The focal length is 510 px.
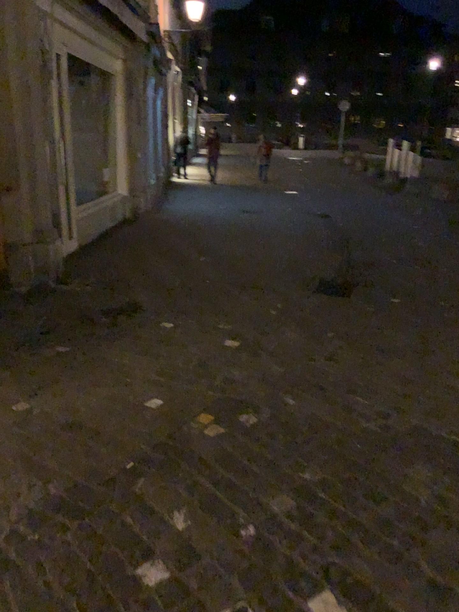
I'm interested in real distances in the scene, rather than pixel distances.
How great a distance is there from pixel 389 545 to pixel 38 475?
136 centimetres

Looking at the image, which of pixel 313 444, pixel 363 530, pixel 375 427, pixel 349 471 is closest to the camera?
pixel 363 530

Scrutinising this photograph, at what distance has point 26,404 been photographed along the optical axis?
2.61m

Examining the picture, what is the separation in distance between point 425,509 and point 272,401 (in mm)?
998

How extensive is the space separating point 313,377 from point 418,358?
84 centimetres

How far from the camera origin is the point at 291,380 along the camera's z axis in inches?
120

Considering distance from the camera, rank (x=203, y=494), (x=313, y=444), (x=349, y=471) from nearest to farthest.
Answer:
(x=203, y=494) → (x=349, y=471) → (x=313, y=444)

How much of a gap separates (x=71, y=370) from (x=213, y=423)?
1036 millimetres

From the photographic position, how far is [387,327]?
13.3 feet

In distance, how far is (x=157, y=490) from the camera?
198 cm

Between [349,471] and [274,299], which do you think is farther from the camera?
[274,299]

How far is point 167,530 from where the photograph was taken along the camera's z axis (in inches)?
69.2

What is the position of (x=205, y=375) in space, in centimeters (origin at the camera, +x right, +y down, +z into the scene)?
(-14, 46, 307)

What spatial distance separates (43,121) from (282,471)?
4.14 metres

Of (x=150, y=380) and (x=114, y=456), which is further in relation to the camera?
(x=150, y=380)

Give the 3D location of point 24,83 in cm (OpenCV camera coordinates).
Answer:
(-179, -188, 443)

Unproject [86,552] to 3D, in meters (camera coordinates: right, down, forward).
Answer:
(-0.46, 0.82, 1.65)

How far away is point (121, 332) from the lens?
12.2 ft

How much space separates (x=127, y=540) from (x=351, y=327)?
2736 millimetres

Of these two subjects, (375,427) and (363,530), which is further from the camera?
(375,427)

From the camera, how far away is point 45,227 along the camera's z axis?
16.0 ft

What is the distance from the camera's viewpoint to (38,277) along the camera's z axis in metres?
4.82

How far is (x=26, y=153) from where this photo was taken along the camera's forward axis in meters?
4.53
